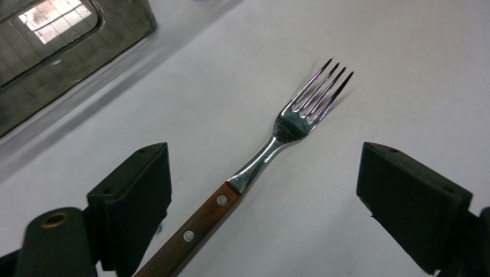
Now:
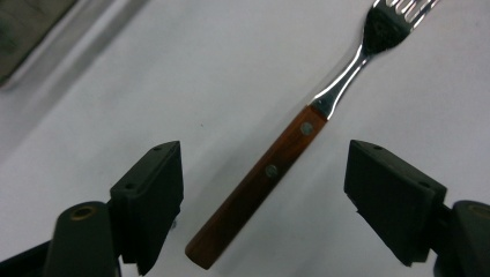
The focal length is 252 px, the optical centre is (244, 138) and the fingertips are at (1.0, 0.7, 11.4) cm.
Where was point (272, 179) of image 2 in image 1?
[191, 243]
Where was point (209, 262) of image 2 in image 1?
out of view
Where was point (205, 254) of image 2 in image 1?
out of view
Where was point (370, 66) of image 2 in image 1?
[280, 154]
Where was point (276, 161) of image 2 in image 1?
[194, 227]
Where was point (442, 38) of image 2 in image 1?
[336, 137]
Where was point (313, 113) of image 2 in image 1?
[228, 188]
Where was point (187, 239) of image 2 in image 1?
out of view
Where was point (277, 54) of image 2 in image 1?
[207, 140]
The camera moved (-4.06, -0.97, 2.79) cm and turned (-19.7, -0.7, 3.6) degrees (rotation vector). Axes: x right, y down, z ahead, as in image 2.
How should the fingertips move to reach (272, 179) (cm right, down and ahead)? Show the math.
Same point in image 1: (191, 243)
Lens distortion: small
With the camera's turn undone = (191, 243) rotated by (19.7, 0.7, -3.6) degrees = (202, 153)
Disparity in x = 202 - 272 = -70 px
Pixels from centre = 202 - 244 = -42 px
Depth = (focal length * move right - pixels from centre * move ahead) / disparity = (252 * (-4.06) - (-42) * 2.79) / (-70) = (-1023.12 - (-117.18)) / (-70) = -905.94 / (-70) = 12.9 cm
Right of the camera = (x - centre x) * depth / focal length = (272 - 244) * 12.9 / 252 = 1.4 cm
Down from the camera = (y - centre y) * depth / focal length = (179 - 138) * 12.9 / 252 = 2.1 cm
From the fingertips = (right, down, depth) - fingertips = (1.4, 2.1, 12.9) - (1.0, 0.7, 11.4) = (0.4, 1.4, 1.5) cm
Would the fingertips close on that exact spot? maybe
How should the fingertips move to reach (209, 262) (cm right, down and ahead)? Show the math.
Same point in image 1: out of view, so can't triangulate
Depth by eye ≈ 12.7 cm
Right of the camera = (x - centre x) * depth / focal length = (209 - 244) * 12.7 / 252 = -1.8 cm
Down from the camera = (y - centre y) * depth / focal length = (262 - 138) * 12.7 / 252 = 6.2 cm
From the fingertips = (right, down, depth) - fingertips = (-1.8, 6.2, 12.7) - (1.0, 0.7, 11.4) = (-2.8, 5.5, 1.3) cm
Would the fingertips close on that exact spot? no
